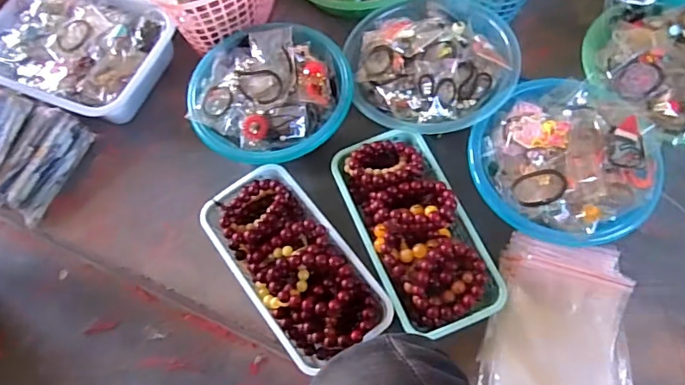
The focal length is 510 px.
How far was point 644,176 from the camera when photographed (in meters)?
0.605

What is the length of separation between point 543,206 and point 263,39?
1.416ft

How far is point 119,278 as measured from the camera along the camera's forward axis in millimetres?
879

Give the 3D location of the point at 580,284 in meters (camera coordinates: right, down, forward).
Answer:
(0.282, 0.109, 0.601)

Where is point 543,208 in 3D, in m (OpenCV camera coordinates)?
(0.241, 0.019, 0.607)

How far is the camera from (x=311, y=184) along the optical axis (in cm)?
71.7

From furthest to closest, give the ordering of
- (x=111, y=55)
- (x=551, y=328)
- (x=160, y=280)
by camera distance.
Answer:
1. (x=111, y=55)
2. (x=160, y=280)
3. (x=551, y=328)

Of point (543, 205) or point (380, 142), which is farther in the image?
point (380, 142)

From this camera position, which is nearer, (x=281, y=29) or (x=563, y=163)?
(x=563, y=163)

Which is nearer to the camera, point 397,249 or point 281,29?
point 397,249

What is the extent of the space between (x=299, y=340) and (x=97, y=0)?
0.606m

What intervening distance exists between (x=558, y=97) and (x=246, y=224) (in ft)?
1.437

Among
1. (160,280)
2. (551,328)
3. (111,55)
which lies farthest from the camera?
(111,55)

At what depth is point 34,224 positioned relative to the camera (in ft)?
2.336

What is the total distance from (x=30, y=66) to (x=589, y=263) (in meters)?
0.818

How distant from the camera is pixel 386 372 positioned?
0.372 m

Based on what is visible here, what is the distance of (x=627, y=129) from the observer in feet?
2.043

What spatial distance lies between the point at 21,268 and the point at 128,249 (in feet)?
0.742

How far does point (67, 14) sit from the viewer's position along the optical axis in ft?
2.534

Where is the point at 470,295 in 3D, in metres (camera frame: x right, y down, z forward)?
(0.149, 0.120, 0.587)

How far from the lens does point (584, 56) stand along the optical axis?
2.309 feet

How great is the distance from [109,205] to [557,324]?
646mm

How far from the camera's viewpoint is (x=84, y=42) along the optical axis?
2.475 feet
